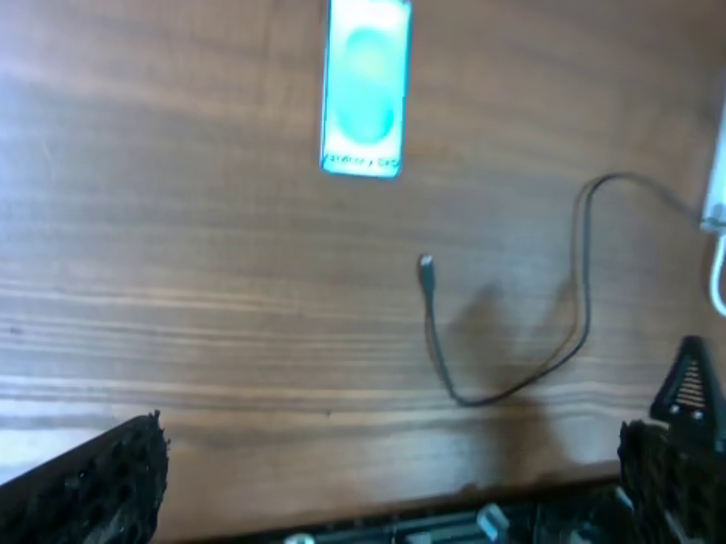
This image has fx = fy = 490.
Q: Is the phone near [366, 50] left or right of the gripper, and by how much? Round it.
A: Approximately 3 centimeters left.
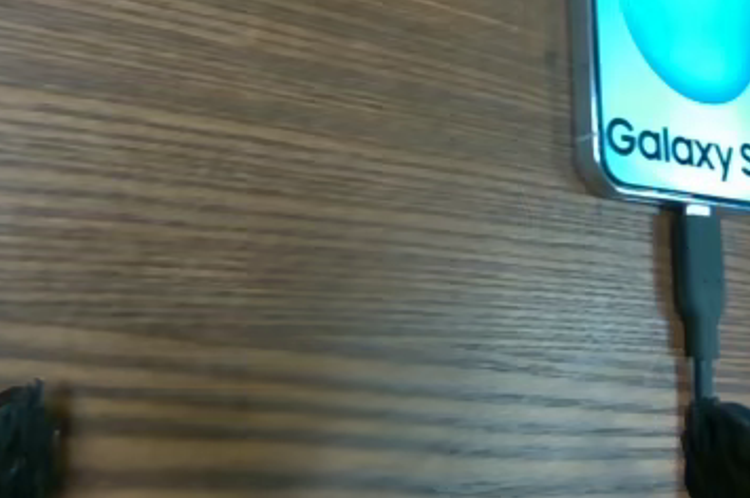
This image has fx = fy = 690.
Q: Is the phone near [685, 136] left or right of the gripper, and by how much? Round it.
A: Approximately 7 centimeters right.
